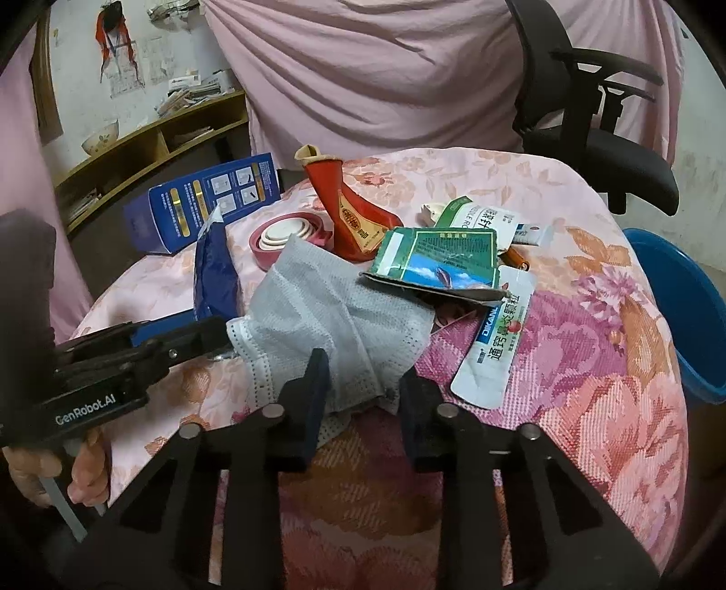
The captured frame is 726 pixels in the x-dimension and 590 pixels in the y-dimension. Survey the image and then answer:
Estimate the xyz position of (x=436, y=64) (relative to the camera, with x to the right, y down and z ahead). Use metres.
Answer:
(0.263, -0.757, 0.683)

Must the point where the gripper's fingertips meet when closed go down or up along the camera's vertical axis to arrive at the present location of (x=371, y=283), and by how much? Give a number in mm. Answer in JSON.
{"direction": "up", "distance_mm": 39}

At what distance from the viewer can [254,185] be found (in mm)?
328

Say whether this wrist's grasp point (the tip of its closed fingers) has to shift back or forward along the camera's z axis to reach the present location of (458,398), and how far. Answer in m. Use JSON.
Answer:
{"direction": "back", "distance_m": 0.028}

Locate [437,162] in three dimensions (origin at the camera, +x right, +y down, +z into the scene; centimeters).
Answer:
(8.9, -14.1, 28.0)

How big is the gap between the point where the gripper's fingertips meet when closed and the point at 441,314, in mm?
47

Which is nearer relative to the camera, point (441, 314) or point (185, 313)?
point (441, 314)

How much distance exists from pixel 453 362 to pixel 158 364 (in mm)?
131

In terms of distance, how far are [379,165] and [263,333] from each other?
0.830 ft

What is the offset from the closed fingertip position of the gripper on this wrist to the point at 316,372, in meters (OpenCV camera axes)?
(-0.015, -0.009, -0.041)

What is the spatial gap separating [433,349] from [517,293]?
2.17 inches

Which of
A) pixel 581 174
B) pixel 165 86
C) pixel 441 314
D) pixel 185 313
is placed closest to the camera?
pixel 441 314

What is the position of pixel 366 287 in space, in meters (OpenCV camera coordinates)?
(0.004, -0.001, 0.119)

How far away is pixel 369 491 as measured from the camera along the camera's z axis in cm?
8.1

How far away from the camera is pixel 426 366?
0.371 feet

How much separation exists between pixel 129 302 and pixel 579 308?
13.98 inches

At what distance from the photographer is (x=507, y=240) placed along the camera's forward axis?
0.496 ft

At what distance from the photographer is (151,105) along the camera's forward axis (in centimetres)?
78.5

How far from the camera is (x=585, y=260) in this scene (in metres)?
0.141

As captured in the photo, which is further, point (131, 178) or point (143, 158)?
point (143, 158)

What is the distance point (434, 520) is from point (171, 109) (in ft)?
4.498

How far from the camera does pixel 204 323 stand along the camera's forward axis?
12.5cm

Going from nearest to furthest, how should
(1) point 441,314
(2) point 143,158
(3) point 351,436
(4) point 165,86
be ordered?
(3) point 351,436
(1) point 441,314
(2) point 143,158
(4) point 165,86

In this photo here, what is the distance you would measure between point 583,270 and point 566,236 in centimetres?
4.1

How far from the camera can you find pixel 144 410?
125 millimetres

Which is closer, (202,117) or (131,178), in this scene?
(131,178)

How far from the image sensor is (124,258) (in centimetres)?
64.5
